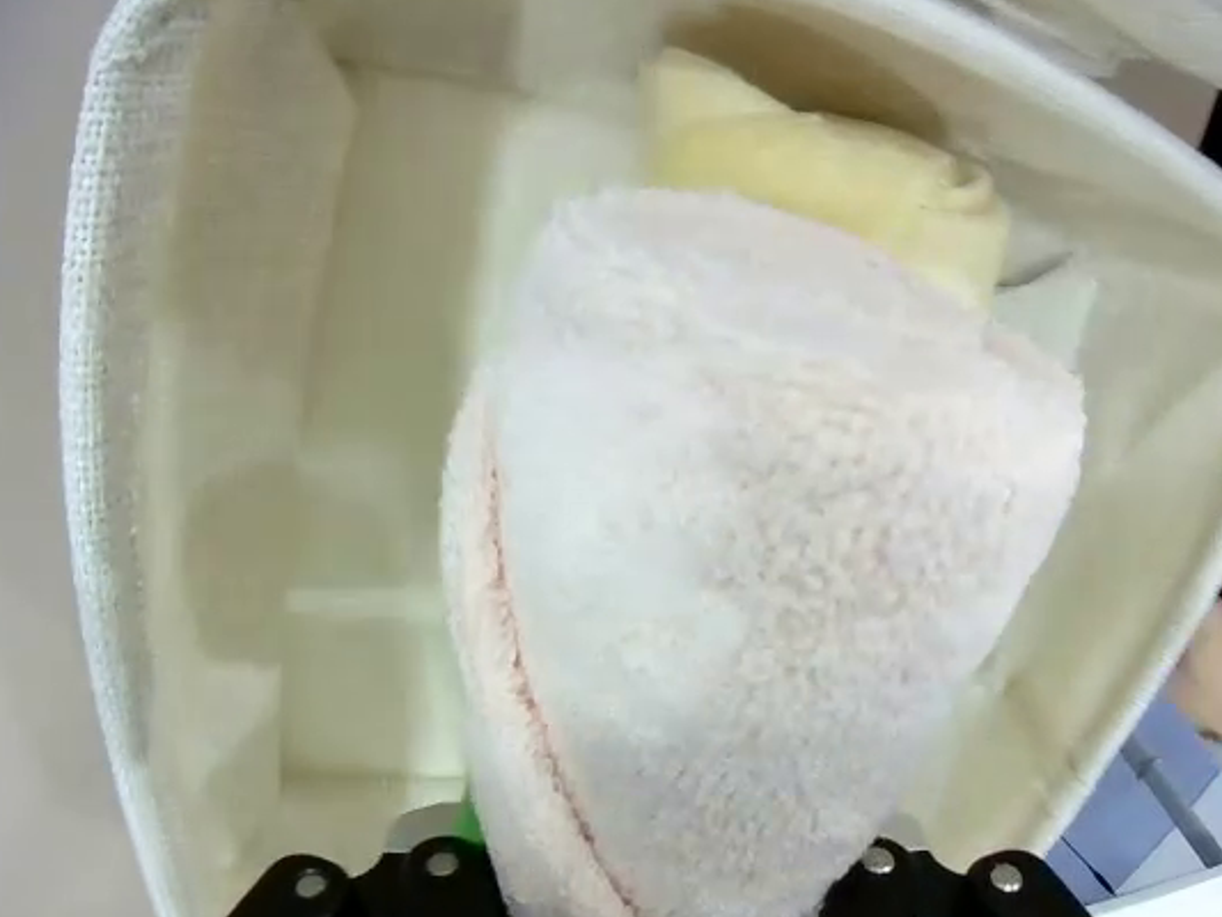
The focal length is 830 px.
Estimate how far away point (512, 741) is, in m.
0.099
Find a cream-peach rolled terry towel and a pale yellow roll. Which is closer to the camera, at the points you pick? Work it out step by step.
Cream-peach rolled terry towel: at (753, 565), depth ≈ 8.3 cm
Pale yellow roll: at (826, 173), depth ≈ 14.0 cm
Comparison: 8.3 < 14.0
Closer: cream-peach rolled terry towel
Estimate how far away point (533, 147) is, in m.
0.185
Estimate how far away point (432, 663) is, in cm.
26.0
